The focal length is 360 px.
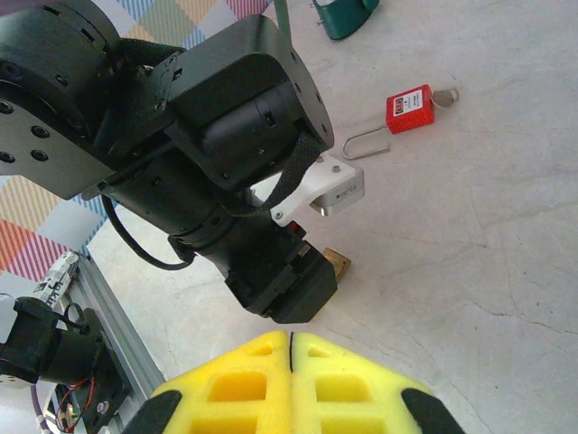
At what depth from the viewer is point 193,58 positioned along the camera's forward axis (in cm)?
16.2

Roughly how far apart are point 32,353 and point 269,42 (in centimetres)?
43.2

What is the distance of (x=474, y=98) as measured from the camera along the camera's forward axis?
0.350 m

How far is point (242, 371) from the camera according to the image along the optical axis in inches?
2.78

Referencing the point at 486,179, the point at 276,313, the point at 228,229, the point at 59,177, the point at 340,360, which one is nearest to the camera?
the point at 340,360

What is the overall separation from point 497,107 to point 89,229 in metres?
0.733

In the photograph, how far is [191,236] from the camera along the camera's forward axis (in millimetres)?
215

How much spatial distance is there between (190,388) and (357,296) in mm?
269

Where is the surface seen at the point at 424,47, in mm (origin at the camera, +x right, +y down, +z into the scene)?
(170, -206, 426)

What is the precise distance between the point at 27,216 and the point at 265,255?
2.012 feet

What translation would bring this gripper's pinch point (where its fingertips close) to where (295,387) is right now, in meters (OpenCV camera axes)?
(0.001, -0.004, -0.028)

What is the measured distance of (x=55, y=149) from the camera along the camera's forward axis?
5.57 inches

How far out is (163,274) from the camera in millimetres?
498

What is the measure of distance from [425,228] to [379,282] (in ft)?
0.206

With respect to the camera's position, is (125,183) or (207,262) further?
(207,262)

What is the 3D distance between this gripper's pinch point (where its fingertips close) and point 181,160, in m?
0.126

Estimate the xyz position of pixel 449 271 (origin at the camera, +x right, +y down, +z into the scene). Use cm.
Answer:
(13.2, 4.3, 28.3)

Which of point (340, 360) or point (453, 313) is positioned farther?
point (453, 313)

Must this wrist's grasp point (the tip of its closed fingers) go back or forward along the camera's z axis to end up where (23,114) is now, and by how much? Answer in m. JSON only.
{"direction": "forward", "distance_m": 0.035}

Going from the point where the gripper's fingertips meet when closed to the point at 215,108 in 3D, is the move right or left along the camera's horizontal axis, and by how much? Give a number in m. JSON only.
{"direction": "left", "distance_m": 0.032}

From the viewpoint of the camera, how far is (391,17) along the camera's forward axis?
49.5cm

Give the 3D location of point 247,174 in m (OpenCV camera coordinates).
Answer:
(-0.018, -0.021, 0.174)

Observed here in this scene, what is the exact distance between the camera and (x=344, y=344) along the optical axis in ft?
0.990

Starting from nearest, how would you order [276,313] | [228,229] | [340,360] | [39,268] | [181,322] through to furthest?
[340,360] → [228,229] → [276,313] → [181,322] → [39,268]

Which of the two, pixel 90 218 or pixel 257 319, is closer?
pixel 257 319

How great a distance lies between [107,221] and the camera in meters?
0.687

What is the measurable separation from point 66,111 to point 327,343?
13.0cm
